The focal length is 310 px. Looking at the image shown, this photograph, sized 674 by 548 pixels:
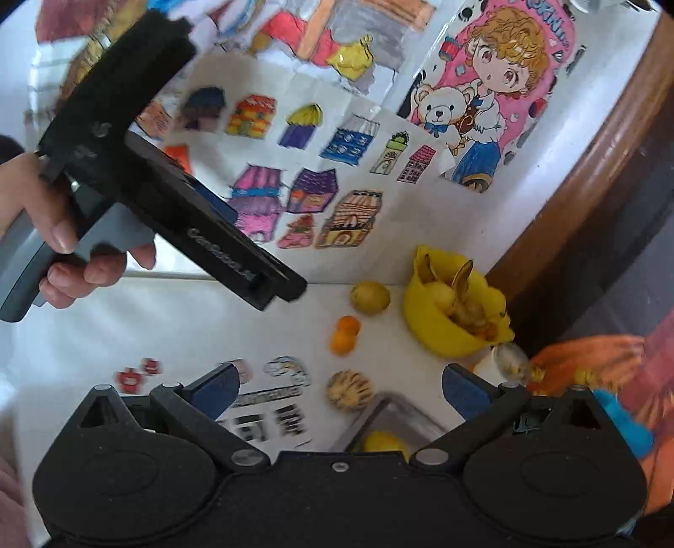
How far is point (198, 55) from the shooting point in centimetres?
19.1

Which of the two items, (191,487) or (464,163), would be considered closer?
(191,487)

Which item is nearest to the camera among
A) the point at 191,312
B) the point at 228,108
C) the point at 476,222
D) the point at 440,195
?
the point at 228,108

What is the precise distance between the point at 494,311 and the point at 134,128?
59.3 centimetres

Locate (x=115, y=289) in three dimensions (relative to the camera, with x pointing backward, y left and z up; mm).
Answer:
(-305, 269, 1)

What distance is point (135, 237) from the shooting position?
129 mm

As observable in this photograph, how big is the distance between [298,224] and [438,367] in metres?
0.32

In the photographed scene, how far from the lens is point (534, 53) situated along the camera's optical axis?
27.5 cm

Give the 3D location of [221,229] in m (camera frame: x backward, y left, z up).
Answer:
(-0.125, 0.051, 0.026)

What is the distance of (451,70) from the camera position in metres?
0.28

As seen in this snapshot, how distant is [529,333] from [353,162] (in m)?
0.64

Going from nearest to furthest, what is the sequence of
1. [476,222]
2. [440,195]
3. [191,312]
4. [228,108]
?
[228,108] < [191,312] < [440,195] < [476,222]

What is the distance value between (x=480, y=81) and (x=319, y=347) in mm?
416

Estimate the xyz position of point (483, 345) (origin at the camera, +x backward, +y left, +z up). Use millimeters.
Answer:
(-446, -220, -85)

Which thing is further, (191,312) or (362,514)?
(191,312)

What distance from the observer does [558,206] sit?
0.44m

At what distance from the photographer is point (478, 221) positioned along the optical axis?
0.55 meters

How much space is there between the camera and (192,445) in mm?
54

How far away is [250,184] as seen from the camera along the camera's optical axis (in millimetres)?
318

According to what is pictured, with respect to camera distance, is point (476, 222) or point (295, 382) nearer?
point (295, 382)

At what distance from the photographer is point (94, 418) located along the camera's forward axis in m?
0.06

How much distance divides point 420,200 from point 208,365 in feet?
1.21
